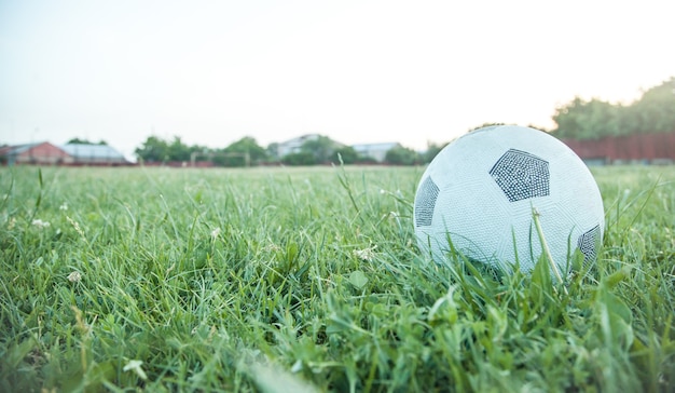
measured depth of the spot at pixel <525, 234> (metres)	0.554
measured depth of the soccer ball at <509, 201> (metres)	0.555
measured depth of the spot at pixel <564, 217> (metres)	0.555
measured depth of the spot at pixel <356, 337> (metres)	0.529
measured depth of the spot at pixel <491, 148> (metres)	0.562
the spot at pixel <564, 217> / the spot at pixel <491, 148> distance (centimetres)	11.8
